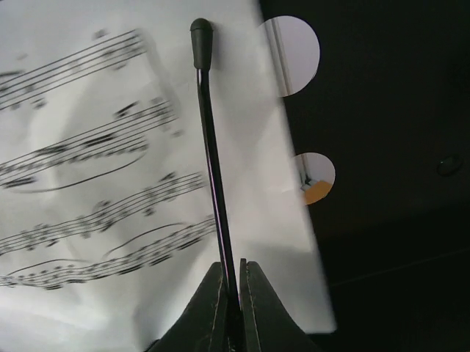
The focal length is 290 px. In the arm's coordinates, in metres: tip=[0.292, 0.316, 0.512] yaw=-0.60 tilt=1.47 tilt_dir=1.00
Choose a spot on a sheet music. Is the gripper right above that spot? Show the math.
Sheet music: at (108, 240)
Spot straight below the gripper: (234, 276)
Error right in the picture ≈ -0.045 m
Error up in the picture ≈ 0.015 m
Picture right, in the arm's axes = (cos(yaw), sin(yaw)) = (cos(-0.60), sin(-0.60)) = (0.825, -0.565)
Picture up, in the arm's axes = (-sin(yaw), cos(yaw)) = (0.565, 0.825)
Move = error right × picture right + error up × picture up = -0.045 × (0.825, -0.565) + 0.015 × (0.565, 0.825) = (-0.029, 0.038) m
Target = tip + move = (0.292, 0.316) + (-0.029, 0.038) = (0.263, 0.354) m
Distance to move = √((-0.029)² + 0.038²) = 0.048 m
Lined up (within 0.02 m)? 0.048 ≥ 0.02, so no
